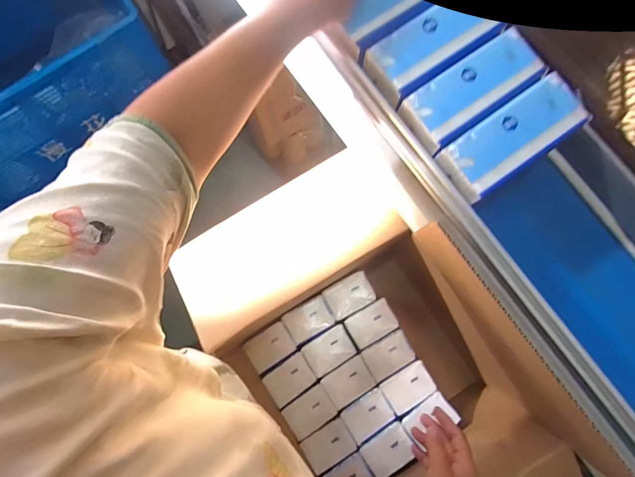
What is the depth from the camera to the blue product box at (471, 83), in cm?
35.0
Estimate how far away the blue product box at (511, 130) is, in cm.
33.8
